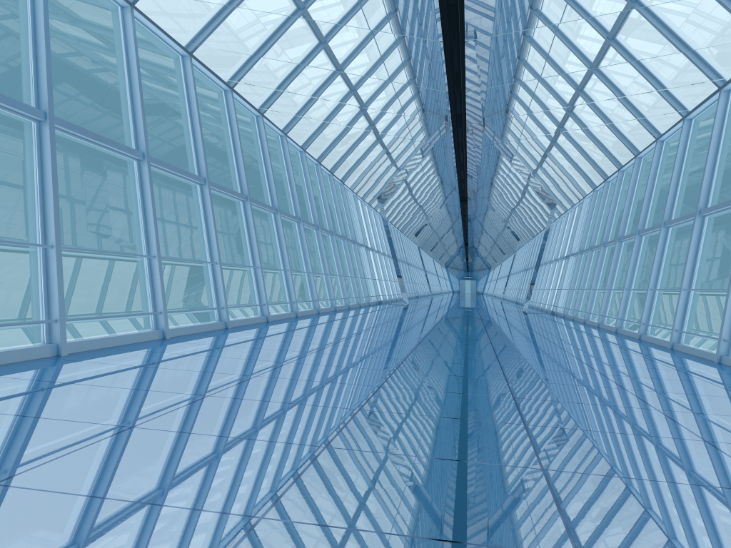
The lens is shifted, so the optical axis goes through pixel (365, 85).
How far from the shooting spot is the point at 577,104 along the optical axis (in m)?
10.7

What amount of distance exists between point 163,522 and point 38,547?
1.20 ft

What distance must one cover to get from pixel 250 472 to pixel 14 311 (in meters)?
44.6

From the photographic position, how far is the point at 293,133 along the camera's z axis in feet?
52.2

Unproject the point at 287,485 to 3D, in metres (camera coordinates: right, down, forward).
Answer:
(-0.30, 1.55, 2.34)

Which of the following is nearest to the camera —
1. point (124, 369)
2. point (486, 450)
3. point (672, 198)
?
point (486, 450)

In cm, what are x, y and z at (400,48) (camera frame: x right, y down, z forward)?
(46, -49, 780)

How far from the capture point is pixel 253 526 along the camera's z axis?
1.94 m

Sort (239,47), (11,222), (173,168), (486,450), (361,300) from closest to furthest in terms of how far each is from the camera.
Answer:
(486,450), (173,168), (239,47), (361,300), (11,222)

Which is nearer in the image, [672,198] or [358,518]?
[358,518]

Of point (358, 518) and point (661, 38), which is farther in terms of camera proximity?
point (661, 38)

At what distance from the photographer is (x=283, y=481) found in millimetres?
2383

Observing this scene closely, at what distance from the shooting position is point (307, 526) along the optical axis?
195 centimetres

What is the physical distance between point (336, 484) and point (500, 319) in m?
15.8

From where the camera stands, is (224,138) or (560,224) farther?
(224,138)

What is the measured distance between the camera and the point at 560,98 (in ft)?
33.1

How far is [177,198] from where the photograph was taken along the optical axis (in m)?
34.2

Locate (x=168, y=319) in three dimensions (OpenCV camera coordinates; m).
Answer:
(-10.12, 12.02, 31.10)

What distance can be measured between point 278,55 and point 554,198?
1655 centimetres

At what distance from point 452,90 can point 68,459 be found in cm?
756

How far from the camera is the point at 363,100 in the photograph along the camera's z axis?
35.6 ft

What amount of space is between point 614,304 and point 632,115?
1646 cm

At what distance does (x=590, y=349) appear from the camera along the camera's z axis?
8.87 meters
